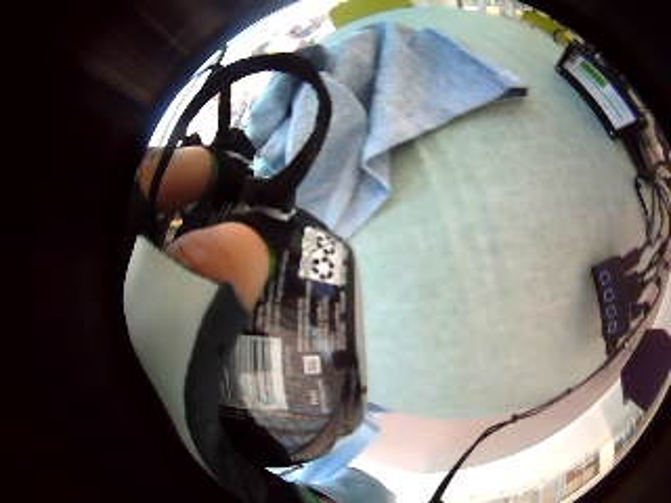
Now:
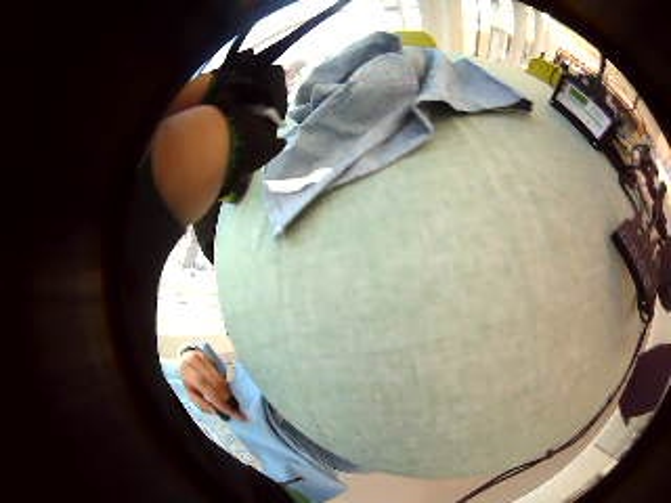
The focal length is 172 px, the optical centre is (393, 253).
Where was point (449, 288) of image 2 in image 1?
[413, 323]
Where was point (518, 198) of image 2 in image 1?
[477, 252]
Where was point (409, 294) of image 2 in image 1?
[388, 325]
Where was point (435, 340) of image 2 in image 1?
[407, 350]
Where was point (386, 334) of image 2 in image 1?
[379, 345]
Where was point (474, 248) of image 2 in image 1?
[430, 299]
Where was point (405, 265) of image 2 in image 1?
[383, 308]
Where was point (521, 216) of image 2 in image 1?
[475, 271]
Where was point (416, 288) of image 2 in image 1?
[391, 322]
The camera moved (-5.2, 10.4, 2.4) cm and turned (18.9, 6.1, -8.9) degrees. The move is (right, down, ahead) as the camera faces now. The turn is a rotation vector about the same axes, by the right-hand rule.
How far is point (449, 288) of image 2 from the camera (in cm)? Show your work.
Match in image 1: (413, 323)
Lens distortion: small
With the camera's turn undone = (413, 323) rotated by (-18.9, -6.1, 8.9) degrees = (378, 404)
Disparity in y = 404 - 288 = 116 px
Pixels from centre = 404 - 253 = 151 px
Depth = (focal length * move down - pixels from centre * move ahead) / disparity = (172 * 10.4 - 151 * 2.4) / 116 = (1788.8 - 362.4) / 116 = 1426.4 / 116 = 12.3 cm
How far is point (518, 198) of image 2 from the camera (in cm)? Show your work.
Match in image 1: (477, 252)
Lens distortion: too large to triangulate
Estimated depth ≈ 11.7 cm
